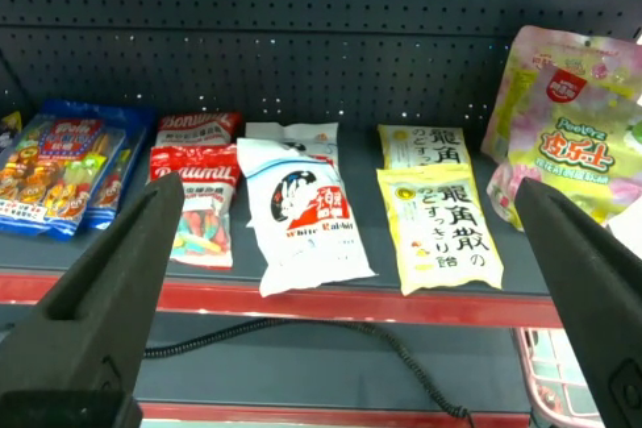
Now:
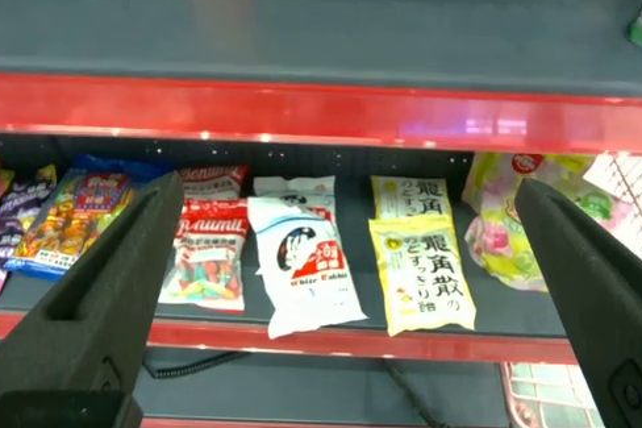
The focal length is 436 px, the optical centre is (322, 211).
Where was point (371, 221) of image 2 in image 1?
[379, 171]
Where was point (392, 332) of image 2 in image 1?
[406, 290]
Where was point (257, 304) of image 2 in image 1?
[247, 261]
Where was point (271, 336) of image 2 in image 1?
[264, 296]
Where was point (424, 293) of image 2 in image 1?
[443, 246]
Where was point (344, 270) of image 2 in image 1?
[349, 220]
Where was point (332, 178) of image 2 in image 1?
[334, 126]
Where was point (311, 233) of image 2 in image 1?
[310, 178]
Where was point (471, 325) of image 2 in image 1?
[498, 284]
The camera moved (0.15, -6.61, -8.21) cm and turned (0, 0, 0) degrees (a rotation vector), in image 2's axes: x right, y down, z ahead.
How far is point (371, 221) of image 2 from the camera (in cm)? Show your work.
Same point in image 1: (379, 171)
Lens distortion: small
Corrected for the turn = (379, 171) rotated by (0, 0, 0) degrees = (379, 171)
Shift in y = 171 - 221 = -50 px
Pixels from centre = 171 - 211 = -40 px
Depth = (focal length * move down - pixels from centre * move ahead) / shift = (436 * (-6.61) - (-40) * (-8.21)) / (-50) = (-2881.96 - 328.4) / (-50) = -3210.36 / (-50) = 64.2 cm
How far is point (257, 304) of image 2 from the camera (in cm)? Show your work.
Same point in image 1: (247, 261)
Lens distortion: small
Corrected for the turn = (247, 261) rotated by (0, 0, 0) degrees = (247, 261)
Shift in y = 261 - 304 = -43 px
Pixels from centre = 261 - 211 = 50 px
Depth = (focal length * move down - pixels from centre * move ahead) / shift = (436 * (-6.61) - 50 * (-8.21)) / (-43) = (-2881.96 - (-410.5)) / (-43) = -2471.46 / (-43) = 57.5 cm
